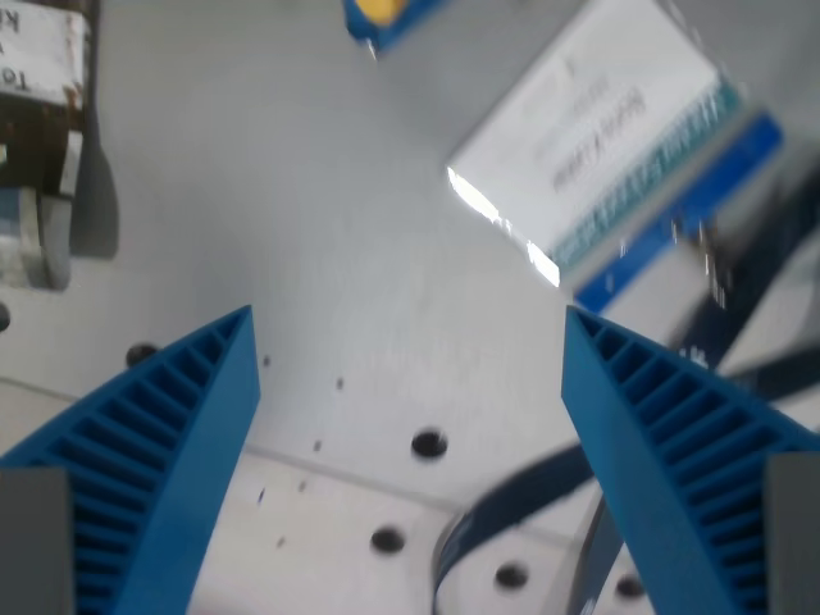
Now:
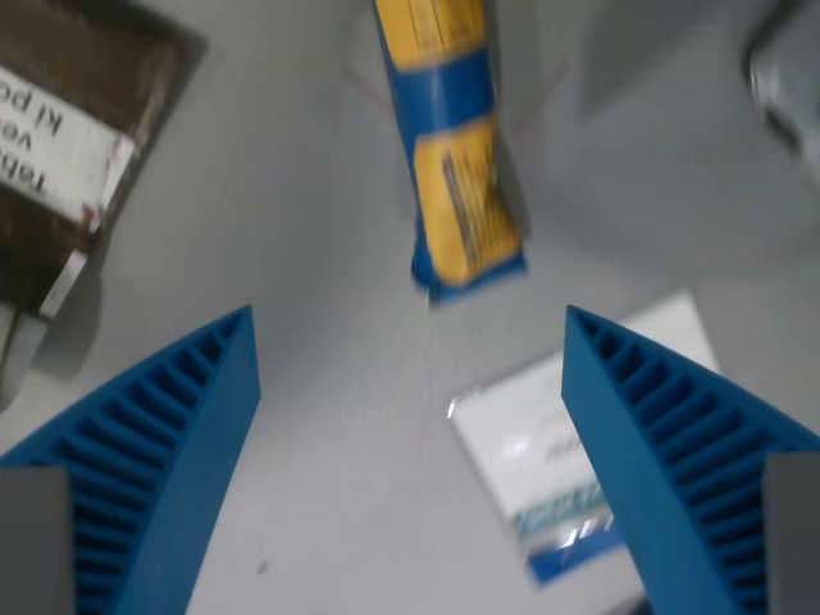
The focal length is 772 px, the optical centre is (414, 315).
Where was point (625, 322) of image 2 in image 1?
[576, 21]
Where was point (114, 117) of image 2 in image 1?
out of view
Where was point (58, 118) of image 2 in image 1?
[15, 15]
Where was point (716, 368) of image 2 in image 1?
[683, 36]
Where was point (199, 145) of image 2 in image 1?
out of view
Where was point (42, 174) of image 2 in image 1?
[22, 73]
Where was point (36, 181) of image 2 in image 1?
[19, 81]
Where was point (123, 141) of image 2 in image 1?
[73, 16]
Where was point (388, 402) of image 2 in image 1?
[389, 184]
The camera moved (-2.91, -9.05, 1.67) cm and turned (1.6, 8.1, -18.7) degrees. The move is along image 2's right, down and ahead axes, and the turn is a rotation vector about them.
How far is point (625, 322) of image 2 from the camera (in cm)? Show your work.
Same point in image 1: (576, 21)
Lens distortion: small
Corrected for the turn = (576, 21) rotated by (-1.6, -8.1, 18.7) degrees = (544, 100)
Shift in y = 100 − 322 = -222 px
Pixels from centre = 100 − 315 = -215 px
Depth = (focal length × move down − pixels from centre × move ahead) / shift = (772 × (-9.05) − (-215) × 1.67) / (-222) = (-6986.6 − (-359.05)) / (-222) = -6627.55 / (-222) = 29.9 cm
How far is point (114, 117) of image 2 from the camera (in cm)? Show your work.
Same point in image 1: out of view, so can't triangulate
Depth ≈ 26.5 cm
